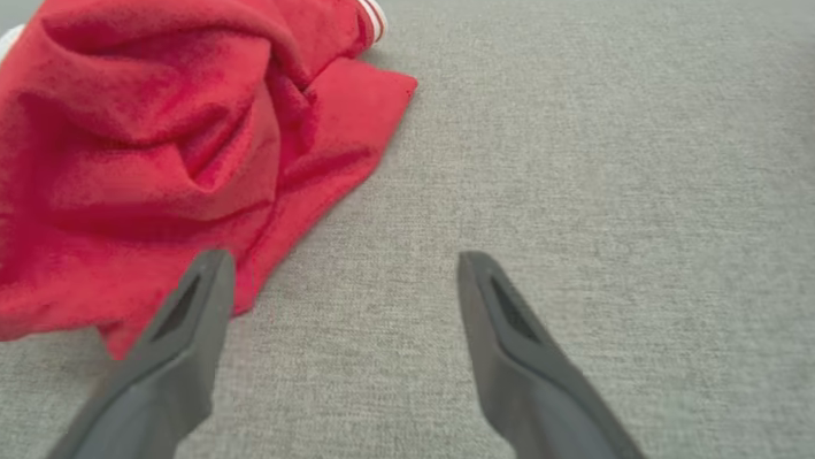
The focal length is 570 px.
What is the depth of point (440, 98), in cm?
27.2
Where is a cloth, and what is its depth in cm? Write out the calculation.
Position in the image: (190, 116)
Edge pixels: (7, 54), (292, 244)
Span in pixels = sqrt((292 - 7)^2 + (244 - 54)^2) = 343 px
Physical span ≈ 10.6 cm
Distance = focal length * physical span / span in pixels = 570 * 10.6 / 343 = 17.6 cm
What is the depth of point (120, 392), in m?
0.075
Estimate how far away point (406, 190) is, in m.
0.225
